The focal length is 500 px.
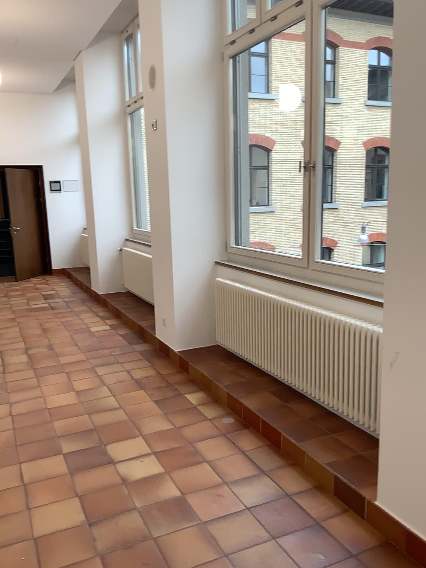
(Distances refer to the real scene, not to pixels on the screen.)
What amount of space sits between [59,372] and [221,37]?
325 centimetres

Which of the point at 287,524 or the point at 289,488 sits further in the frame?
the point at 289,488

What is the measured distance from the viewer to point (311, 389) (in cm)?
343

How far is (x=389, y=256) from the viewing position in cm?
207

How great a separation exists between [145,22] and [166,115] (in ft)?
2.79

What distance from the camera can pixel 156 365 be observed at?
4.61 m

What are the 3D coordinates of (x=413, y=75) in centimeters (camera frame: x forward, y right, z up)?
(190, 76, 79)

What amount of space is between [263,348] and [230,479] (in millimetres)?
1367

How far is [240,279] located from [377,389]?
191 cm

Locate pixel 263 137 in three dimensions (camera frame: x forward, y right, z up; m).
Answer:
(4.74, 0.48, 1.38)

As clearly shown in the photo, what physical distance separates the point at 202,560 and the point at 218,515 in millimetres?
311

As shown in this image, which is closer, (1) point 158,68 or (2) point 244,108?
(1) point 158,68

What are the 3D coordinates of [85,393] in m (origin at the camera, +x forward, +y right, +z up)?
(4.01, -1.01, -0.87)

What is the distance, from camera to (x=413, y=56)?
1895 millimetres

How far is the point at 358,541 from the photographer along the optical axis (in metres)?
2.25

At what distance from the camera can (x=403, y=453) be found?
85.7 inches

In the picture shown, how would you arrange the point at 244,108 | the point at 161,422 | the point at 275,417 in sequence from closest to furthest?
the point at 275,417 < the point at 161,422 < the point at 244,108

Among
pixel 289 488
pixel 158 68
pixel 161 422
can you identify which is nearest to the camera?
pixel 289 488

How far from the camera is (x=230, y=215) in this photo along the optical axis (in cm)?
470

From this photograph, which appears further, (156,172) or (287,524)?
(156,172)

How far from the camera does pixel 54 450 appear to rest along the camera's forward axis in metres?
3.13

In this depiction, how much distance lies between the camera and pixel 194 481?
9.05ft

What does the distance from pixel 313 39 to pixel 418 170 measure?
1.81 meters
